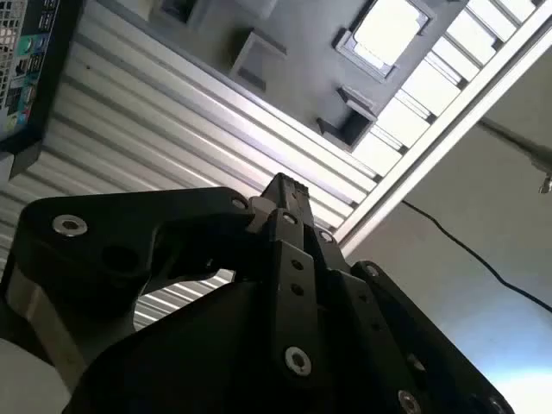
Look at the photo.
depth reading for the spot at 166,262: 94 mm
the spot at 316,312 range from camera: 78 mm
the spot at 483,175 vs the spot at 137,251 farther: the spot at 483,175
